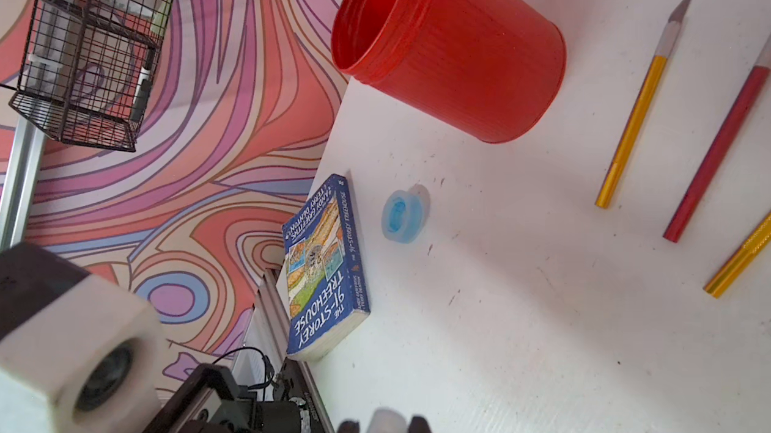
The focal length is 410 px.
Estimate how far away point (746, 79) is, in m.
0.224
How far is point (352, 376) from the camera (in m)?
0.467
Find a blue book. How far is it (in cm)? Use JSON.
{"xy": [324, 266], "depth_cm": 52.2}
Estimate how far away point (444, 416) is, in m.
0.345
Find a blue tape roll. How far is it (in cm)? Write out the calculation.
Pixel: (403, 217)
Opposite edges: (399, 242), (407, 190)
Size in pixels = √((407 - 399)² + (242 - 190)²) = 53 px
True size ≈ 5.2 cm
Depth = focal length × true size / size in pixels = 410 × 5.2 / 53 = 40.2 cm
